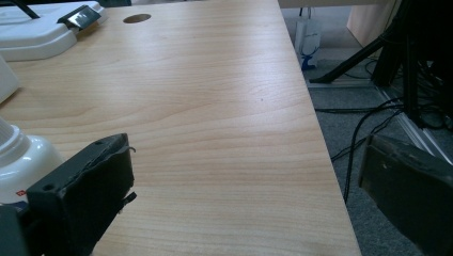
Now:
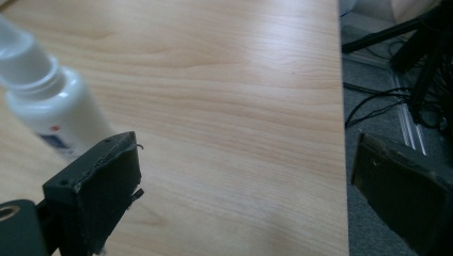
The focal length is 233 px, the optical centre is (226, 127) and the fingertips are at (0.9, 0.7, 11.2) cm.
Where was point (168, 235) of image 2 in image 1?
out of view
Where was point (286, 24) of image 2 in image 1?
[248, 62]
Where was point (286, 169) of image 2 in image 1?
[273, 187]
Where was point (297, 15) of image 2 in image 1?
[256, 53]
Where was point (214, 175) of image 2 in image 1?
[199, 211]
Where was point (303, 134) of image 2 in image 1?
[283, 150]
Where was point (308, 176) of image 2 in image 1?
[297, 189]
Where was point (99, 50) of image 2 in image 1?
[80, 124]
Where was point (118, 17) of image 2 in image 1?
[96, 94]
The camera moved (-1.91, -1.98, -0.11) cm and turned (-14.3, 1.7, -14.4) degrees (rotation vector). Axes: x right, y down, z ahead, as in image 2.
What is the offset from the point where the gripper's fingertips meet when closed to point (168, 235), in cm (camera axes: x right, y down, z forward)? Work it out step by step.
Match in image 1: out of view, so can't triangulate
Estimated depth ≈ 11.8 cm
Right of the camera = (x - centre x) × depth / focal length = (168 - 226) × 11.8 / 233 = -2.9 cm
Down from the camera = (y - centre y) × depth / focal length = (235 - 127) × 11.8 / 233 = 5.5 cm
Offset = (right, down, depth) - fingertips = (-2.9, 5.5, 11.8) - (0.9, 0.7, 11.2) = (-3.8, 4.8, 0.6) cm
Between the fingers? no
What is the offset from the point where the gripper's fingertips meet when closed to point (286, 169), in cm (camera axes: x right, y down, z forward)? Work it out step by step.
Match in image 1: (273, 187)
Lens distortion: small
With the camera's turn undone = (273, 187) rotated by (14.3, -1.7, 14.4) degrees = (256, 136)
Parallax in y = 136 - 169 = -33 px
Pixels from centre = 136 - 127 = 9 px
Depth = (focal length × move down - pixels from centre × move ahead) / parallax = (233 × (-1.98) - 9 × (-0.11)) / (-33) = (-461.34 - (-0.99)) / (-33) = -460.35 / (-33) = 14.0 cm
Right of the camera = (x - centre x) × depth / focal length = (286 - 226) × 14.0 / 233 = 3.6 cm
Down from the camera = (y - centre y) × depth / focal length = (169 - 127) × 14.0 / 233 = 2.5 cm
Offset = (right, down, depth) - fingertips = (3.6, 2.5, 14.0) - (0.9, 0.7, 11.2) = (2.7, 1.8, 2.8) cm
Between the fingers? no
